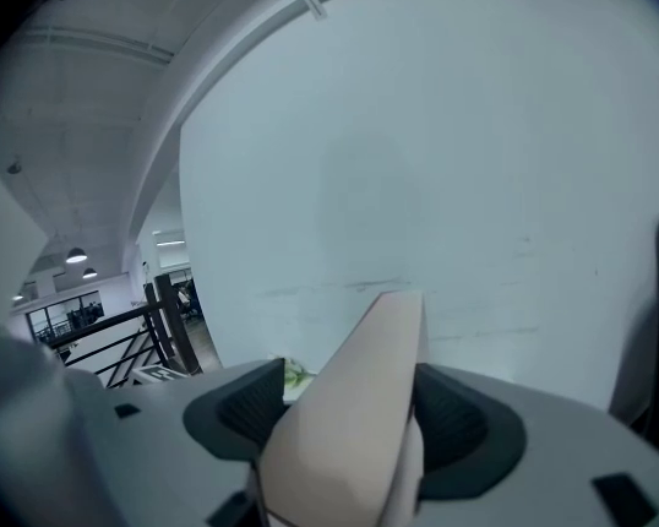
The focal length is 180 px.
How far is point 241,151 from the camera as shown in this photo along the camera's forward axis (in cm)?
60.6

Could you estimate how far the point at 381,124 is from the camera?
36.9 cm

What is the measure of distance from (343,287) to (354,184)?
261mm

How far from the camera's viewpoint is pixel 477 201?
0.299 m

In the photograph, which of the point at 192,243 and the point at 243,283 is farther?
the point at 192,243

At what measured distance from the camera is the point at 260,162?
1.854 feet

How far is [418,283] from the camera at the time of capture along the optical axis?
384mm

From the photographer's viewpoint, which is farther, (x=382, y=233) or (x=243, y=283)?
(x=243, y=283)

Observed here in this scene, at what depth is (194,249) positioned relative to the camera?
0.895m

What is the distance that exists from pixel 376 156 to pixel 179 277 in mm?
5437

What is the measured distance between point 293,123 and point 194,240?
0.782m

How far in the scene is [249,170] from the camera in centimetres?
59.7

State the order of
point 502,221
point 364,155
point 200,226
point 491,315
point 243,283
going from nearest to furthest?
1. point 502,221
2. point 491,315
3. point 364,155
4. point 243,283
5. point 200,226

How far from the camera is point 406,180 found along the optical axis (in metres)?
0.366

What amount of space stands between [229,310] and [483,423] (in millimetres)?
928

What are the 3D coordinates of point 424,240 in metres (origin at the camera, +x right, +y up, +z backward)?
(0.204, 0.051, -0.366)

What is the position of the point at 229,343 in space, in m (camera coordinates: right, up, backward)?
(-0.524, -0.406, -0.861)
